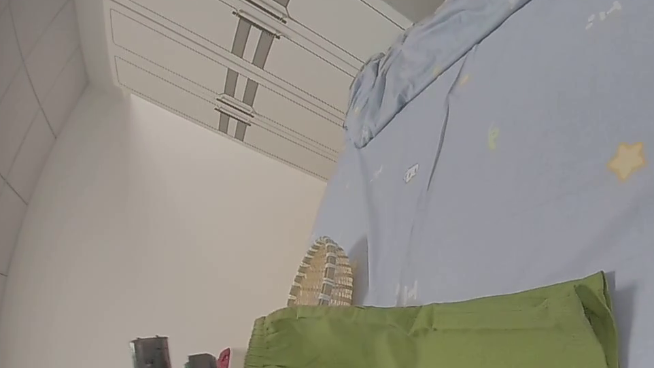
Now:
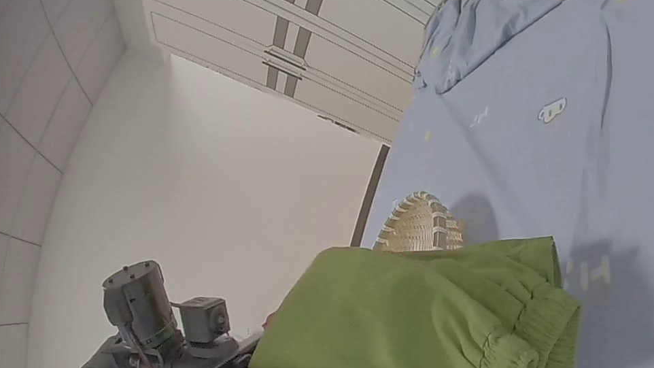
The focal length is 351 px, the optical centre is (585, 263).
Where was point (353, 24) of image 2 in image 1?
[294, 77]
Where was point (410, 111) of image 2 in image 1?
[340, 161]
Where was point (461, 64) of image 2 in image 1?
[371, 125]
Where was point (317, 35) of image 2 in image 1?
[263, 86]
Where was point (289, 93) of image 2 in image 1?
[239, 137]
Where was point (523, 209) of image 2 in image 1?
[386, 248]
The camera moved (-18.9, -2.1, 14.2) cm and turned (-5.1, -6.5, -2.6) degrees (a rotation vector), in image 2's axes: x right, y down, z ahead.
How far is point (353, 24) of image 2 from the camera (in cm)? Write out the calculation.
In image 1: (294, 77)
Lens distortion: too large to triangulate
Estimated depth ~ 114.5 cm
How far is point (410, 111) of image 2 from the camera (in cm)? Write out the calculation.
In image 1: (340, 161)
Lens distortion: too large to triangulate
Estimated depth ~ 105.2 cm
